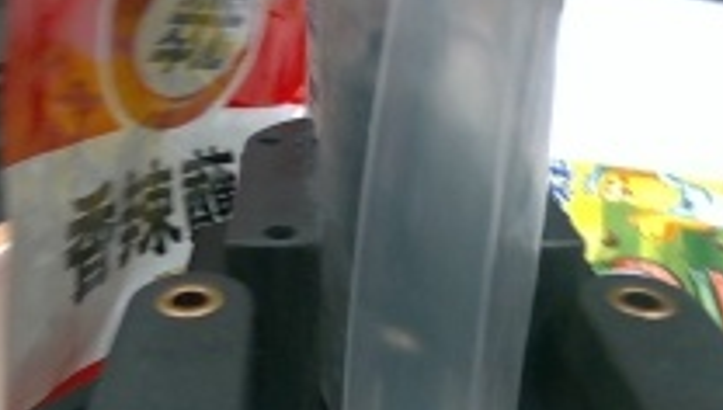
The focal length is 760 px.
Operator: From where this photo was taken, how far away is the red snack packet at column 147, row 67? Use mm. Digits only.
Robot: 185
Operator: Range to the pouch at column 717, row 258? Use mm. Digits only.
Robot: 306
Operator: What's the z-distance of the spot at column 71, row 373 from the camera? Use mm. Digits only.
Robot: 180
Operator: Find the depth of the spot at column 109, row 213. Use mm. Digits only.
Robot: 182
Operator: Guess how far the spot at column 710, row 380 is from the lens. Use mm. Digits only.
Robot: 68
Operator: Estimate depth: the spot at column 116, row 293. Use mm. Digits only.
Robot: 195
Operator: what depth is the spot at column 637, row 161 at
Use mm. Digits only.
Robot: 412
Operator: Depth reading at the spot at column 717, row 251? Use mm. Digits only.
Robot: 310
